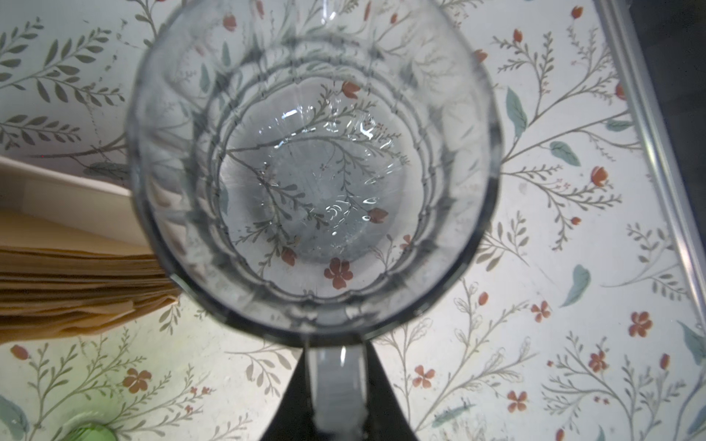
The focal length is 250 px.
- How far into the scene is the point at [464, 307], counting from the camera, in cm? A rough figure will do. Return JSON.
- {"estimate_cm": 15}
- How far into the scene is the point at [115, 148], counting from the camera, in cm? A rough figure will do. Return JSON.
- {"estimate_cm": 14}
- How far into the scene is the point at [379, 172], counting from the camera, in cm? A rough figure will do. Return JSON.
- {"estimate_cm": 15}
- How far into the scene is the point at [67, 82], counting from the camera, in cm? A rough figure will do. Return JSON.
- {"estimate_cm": 14}
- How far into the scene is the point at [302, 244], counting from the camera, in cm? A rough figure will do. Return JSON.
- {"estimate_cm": 15}
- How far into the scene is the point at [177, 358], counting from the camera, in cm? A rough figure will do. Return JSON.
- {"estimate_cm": 14}
